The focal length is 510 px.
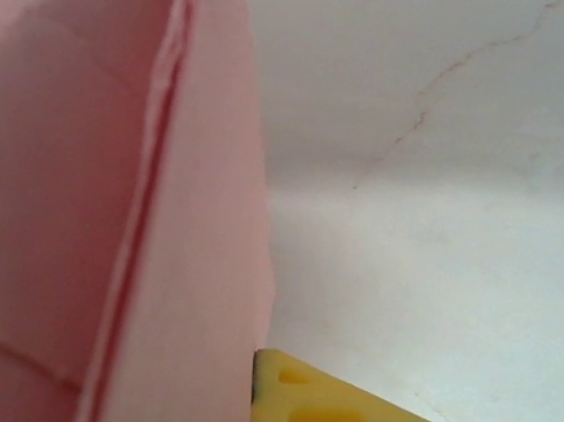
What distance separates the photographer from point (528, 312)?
172 mm

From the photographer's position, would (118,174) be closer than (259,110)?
Yes

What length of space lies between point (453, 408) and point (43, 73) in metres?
0.182

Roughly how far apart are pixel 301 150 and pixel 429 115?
0.045m

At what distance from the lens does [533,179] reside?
0.562 ft

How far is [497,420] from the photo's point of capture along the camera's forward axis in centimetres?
17.4

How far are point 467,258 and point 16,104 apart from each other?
164 millimetres

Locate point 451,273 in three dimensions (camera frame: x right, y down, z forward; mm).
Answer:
(56, 21, 176)

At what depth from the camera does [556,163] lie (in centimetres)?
17.0

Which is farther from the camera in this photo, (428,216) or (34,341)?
(428,216)

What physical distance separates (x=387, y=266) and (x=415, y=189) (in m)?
0.028

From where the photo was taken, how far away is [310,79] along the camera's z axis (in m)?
0.185

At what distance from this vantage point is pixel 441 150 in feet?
0.579

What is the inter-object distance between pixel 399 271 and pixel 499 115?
0.060 meters

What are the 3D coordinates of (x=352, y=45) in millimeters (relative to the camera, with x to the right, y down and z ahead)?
(24, -58, 182)

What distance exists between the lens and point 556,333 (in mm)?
171

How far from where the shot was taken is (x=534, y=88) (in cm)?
17.1

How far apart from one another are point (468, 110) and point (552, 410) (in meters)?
0.099

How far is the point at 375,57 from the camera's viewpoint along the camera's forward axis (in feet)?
0.592

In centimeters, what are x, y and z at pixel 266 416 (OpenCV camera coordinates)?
(-0.2, 2.7, 6.8)

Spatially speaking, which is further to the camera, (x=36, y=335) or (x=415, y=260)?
(x=415, y=260)
